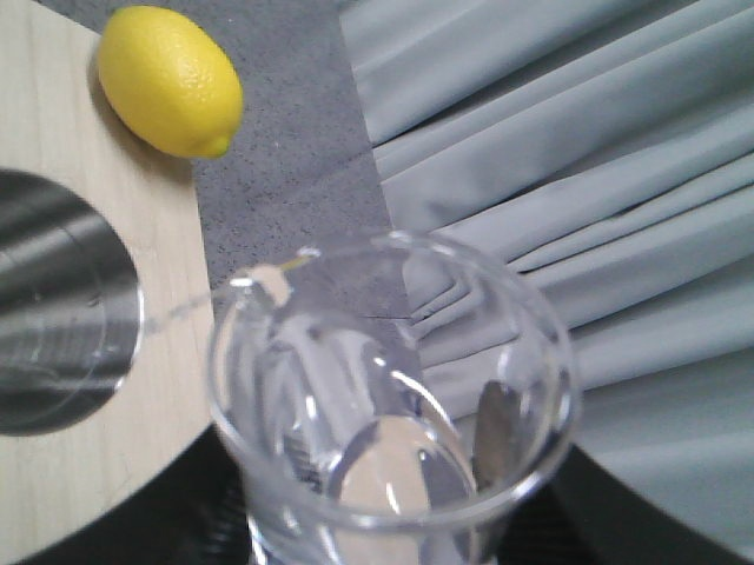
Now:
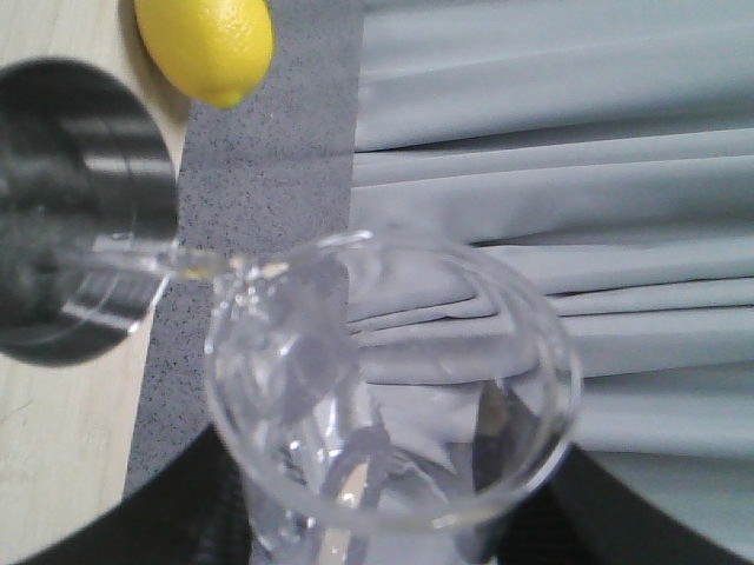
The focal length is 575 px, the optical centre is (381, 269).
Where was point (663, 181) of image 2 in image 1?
[690, 60]
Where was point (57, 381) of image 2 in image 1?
[149, 452]
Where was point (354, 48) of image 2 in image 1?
[338, 50]
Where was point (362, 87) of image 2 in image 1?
[359, 83]
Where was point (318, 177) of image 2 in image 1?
[343, 184]
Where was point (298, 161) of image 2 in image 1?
[318, 177]
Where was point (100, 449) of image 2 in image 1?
hidden
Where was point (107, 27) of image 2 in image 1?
[88, 123]
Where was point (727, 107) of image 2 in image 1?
out of view
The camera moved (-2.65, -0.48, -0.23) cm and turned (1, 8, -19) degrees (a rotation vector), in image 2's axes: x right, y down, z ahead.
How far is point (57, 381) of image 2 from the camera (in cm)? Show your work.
Match in image 1: (149, 452)
Lens distortion: small
Corrected for the turn = (149, 452) rotated by (-1, -8, 19) degrees = (-5, 371)
Disparity in x = -5 - 57 = -62 px
Pixels from centre = -5 - 381 = -386 px
Depth = (focal length * move right - pixels from centre * move ahead) / disparity = (575 * (-2.65) - (-386) * (-0.23)) / (-62) = (-1523.75 - 88.78) / (-62) = -1612.53 / (-62) = 26.0 cm
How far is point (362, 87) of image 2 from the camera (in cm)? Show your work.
Match in image 1: (359, 83)
Lens distortion: small
Corrected for the turn = (359, 83) rotated by (-1, -8, 19) degrees = (340, 82)
Disparity in x = 340 - 362 = -22 px
Pixels from centre = 340 - 381 = -41 px
Depth = (focal length * move right - pixels from centre * move ahead) / disparity = (575 * (-2.65) - (-41) * (-0.23)) / (-22) = (-1523.75 - 9.43) / (-22) = -1533.18 / (-22) = 69.7 cm
